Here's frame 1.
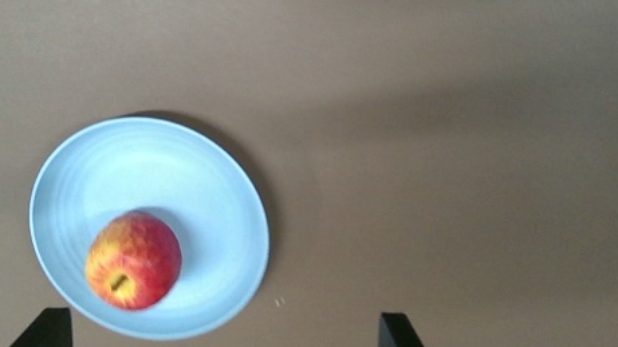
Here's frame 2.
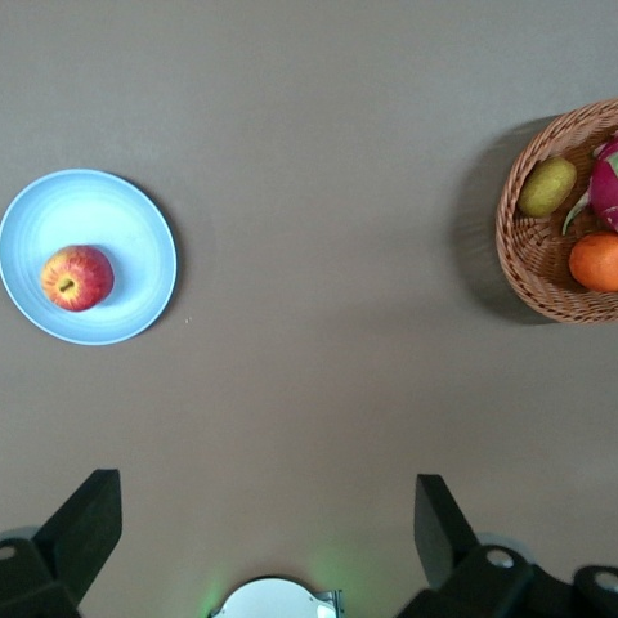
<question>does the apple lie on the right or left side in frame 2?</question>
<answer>Left</answer>
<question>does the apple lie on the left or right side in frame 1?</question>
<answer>Left</answer>
